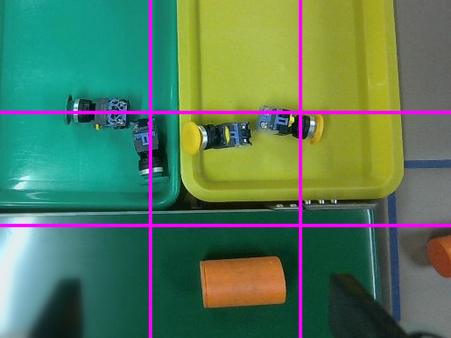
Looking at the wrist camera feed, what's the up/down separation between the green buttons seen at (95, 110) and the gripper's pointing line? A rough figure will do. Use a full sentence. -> Measured in the wrist cam image, the green buttons seen at (95, 110)'s vertical distance from the end effector's aim line is 5 centimeters up.
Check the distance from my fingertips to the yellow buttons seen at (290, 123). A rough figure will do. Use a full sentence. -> From the end effector fingertips to the yellow buttons seen at (290, 123) it is 35 centimeters.
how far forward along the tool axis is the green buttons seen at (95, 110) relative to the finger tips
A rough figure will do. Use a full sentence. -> To be level with the green buttons seen at (95, 110), the gripper must still advance 34 centimeters.
